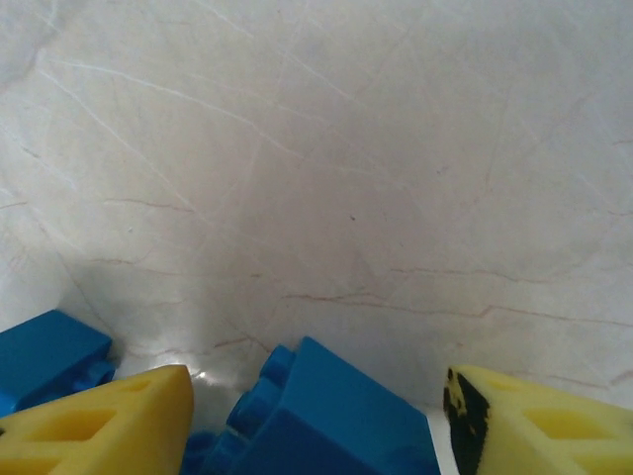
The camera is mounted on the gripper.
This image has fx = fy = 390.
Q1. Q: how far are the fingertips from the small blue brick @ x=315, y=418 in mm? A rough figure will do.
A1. 18 millimetres

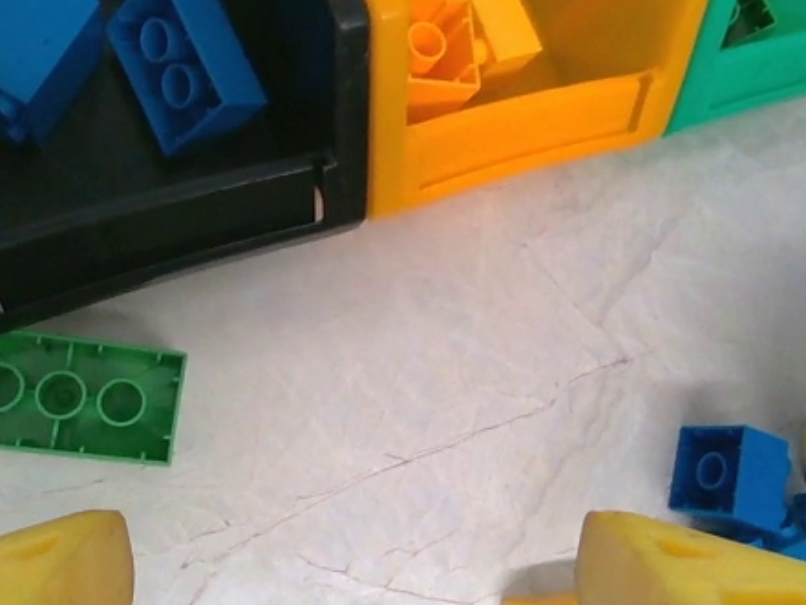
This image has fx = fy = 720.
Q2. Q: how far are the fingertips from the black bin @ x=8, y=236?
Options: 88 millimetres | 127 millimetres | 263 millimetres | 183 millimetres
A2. 127 millimetres

